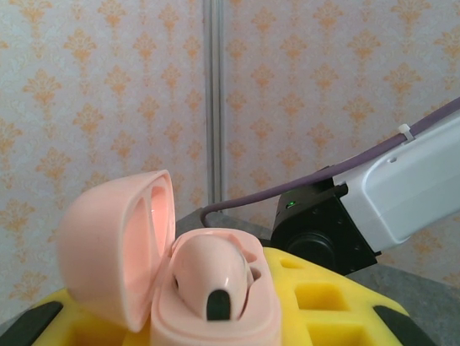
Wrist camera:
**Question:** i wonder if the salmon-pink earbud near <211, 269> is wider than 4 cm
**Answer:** No

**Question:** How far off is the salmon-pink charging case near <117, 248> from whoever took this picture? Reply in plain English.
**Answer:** The salmon-pink charging case near <117, 248> is at a depth of 5.3 cm.

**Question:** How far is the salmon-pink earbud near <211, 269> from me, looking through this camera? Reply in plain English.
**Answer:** Seen from the camera, the salmon-pink earbud near <211, 269> lies at a depth of 6.0 cm.

